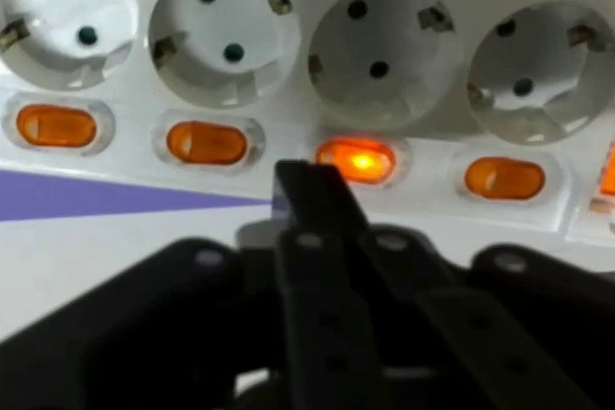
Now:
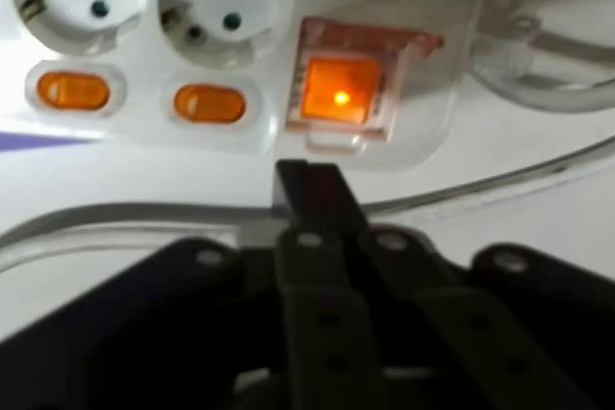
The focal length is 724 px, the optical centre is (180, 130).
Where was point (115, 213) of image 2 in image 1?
hidden
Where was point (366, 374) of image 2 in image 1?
on the gripper
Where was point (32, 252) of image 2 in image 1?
hidden
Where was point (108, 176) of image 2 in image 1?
hidden
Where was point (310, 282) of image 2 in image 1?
on the gripper
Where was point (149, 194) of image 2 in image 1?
hidden
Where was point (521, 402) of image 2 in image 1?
on the gripper
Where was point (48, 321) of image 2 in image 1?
on the gripper
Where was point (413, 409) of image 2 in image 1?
on the gripper
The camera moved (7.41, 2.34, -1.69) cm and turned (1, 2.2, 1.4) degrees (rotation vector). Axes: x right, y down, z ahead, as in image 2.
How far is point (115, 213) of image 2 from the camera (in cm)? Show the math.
Same point in image 1: hidden, so can't triangulate
Depth ≈ 27.8 cm
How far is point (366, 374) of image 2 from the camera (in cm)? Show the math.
Same point in image 1: it moves with the camera, so can't triangulate
Depth ≈ 8.6 cm
